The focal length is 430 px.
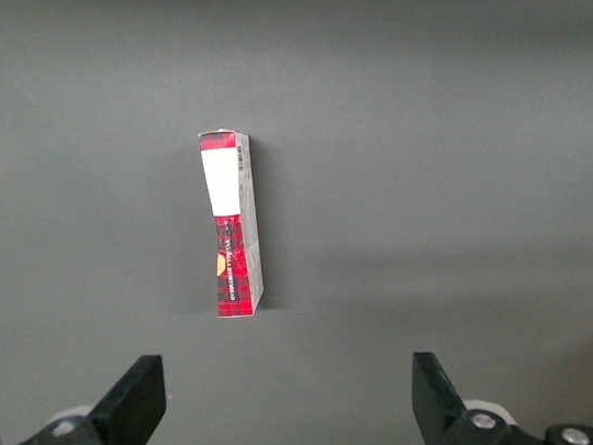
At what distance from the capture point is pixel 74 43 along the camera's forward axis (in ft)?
1.660

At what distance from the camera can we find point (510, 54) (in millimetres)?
484

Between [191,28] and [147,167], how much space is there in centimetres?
17.2

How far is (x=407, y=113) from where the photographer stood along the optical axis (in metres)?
0.503

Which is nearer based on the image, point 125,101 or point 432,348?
point 125,101

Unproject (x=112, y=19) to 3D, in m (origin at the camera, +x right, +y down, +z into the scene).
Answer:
(-0.212, -0.235, 0.499)

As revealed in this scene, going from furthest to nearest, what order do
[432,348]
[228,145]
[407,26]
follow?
1. [432,348]
2. [407,26]
3. [228,145]

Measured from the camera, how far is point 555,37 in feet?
1.569

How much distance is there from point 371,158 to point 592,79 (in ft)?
0.909

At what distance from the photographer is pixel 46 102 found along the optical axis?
1.708ft

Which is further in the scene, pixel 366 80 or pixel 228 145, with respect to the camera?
pixel 366 80

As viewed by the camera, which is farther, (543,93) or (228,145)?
(543,93)

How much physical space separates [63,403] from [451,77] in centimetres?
68.9

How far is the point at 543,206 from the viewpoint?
1.697 ft

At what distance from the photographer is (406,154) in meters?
0.513

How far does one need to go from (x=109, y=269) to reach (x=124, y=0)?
324 mm

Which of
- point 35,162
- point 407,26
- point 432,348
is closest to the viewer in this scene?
point 407,26

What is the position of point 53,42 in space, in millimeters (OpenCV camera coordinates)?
(-283, -210, 507)

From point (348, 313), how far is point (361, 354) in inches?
2.43

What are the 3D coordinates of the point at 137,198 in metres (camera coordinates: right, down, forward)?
(-0.197, -0.030, 0.538)

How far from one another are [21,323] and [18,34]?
14.21 inches

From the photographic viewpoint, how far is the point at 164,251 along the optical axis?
0.550 metres

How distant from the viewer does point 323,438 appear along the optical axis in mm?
599
